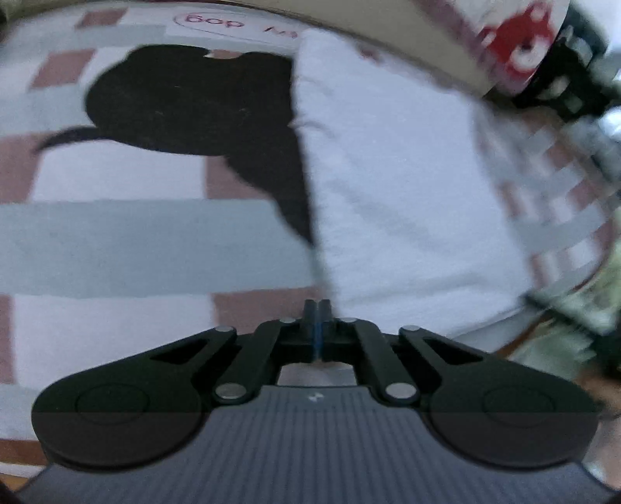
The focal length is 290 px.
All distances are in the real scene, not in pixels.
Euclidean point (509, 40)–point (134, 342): 77.0 centimeters.
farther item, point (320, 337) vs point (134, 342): Point (134, 342).
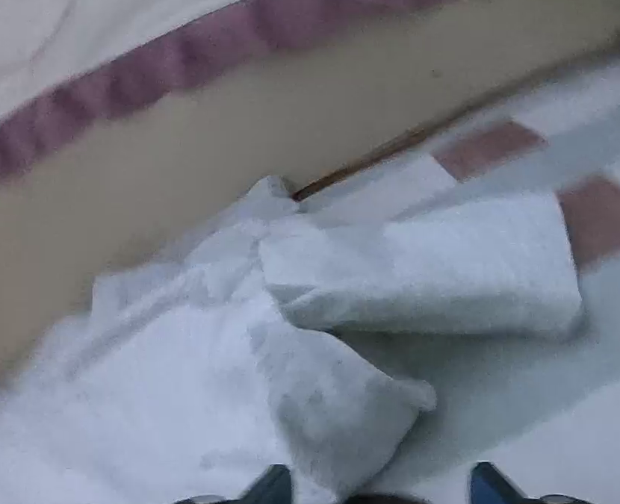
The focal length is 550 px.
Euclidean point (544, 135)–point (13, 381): 51.5 centimeters.
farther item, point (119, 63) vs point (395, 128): Point (395, 128).
